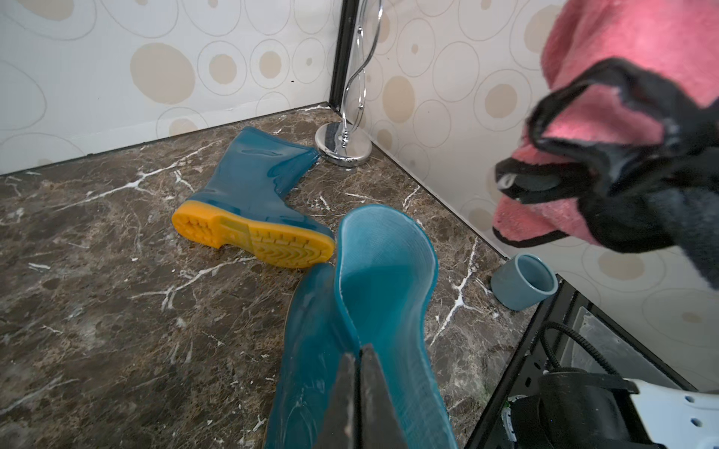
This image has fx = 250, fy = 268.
Would the left arm have the shorter reach to the grey-blue cup, if arms stood at the photo's left and right edges?
A) yes
B) no

B

Supposing the image were spun a quarter turn four times, would the teal rubber boot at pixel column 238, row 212 lie to the left or right of the grey-blue cup?
A) left
B) right

A

To tow the teal rubber boot further from the centre of the photo, which side of it should the rope be tied to, right or left?
A) right
B) left

B

